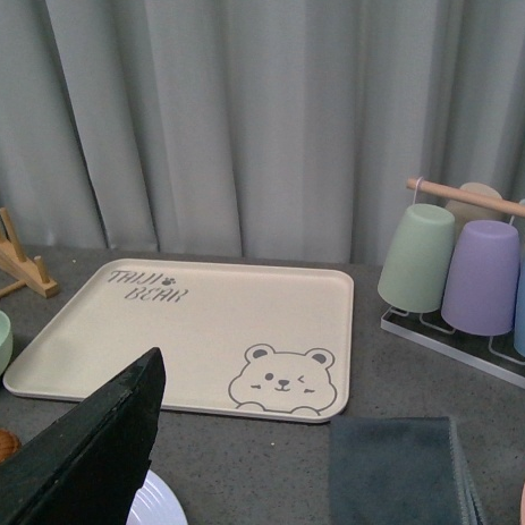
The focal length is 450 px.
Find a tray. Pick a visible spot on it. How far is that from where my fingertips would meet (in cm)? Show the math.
Where the fingertips would meet: pixel (341, 360), depth ≈ 10.0 cm
Tray: pixel (204, 322), depth ≈ 57.9 cm
Ahead = object depth - fingertip depth = 57.9 - 10.0 = 47.9 cm
Right of the fingertips ≈ -13.7 cm
Down from the fingertips ≈ 5.9 cm
Total distance = √(ahead² + right² + down²) = √(47.9² + (-13.7)² + 5.9²) = 50.2 cm
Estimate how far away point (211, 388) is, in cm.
47.8
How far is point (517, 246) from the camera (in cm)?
44.1
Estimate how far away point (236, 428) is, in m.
0.436
